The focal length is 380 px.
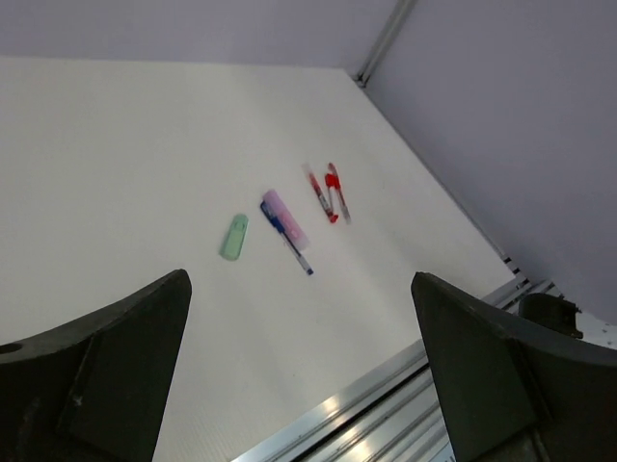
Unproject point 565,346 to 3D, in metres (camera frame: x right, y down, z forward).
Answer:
(0.054, 0.023, 0.078)

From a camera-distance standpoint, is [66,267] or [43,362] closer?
[43,362]

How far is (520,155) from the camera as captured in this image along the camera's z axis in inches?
32.54

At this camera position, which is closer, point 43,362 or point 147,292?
point 43,362

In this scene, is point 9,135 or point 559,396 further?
point 9,135

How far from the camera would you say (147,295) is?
113 millimetres

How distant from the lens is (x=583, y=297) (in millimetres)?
796

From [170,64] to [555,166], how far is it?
81.8 cm

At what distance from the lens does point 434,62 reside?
93.2 centimetres

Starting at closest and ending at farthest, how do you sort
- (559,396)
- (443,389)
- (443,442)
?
(559,396)
(443,389)
(443,442)

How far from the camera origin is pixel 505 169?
858mm

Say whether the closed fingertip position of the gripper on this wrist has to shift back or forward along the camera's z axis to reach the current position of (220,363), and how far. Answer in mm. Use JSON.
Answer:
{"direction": "forward", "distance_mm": 307}

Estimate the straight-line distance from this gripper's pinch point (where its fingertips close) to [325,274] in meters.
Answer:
0.453

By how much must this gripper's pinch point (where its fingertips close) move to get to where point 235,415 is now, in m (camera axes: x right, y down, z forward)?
(-0.084, 0.189, 0.281)

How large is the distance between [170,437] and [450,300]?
0.390 metres

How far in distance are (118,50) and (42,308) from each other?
50.4cm

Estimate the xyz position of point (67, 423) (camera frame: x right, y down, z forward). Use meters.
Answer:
(-0.048, 0.037, 0.073)

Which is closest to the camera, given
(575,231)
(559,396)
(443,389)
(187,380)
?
(559,396)

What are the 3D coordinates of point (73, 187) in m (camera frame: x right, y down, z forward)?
(-0.324, -0.065, 0.510)

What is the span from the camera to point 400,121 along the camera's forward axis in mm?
1051

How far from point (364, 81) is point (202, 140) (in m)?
0.638

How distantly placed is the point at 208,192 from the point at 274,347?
0.268 metres

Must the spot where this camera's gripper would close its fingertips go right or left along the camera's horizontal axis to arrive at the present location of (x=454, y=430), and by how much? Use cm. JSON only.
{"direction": "right", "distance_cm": 4.4}

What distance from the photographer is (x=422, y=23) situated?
3.052ft

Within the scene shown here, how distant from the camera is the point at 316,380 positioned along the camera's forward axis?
0.492m

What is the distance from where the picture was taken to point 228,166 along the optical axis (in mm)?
650

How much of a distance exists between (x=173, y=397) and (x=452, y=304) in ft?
1.294
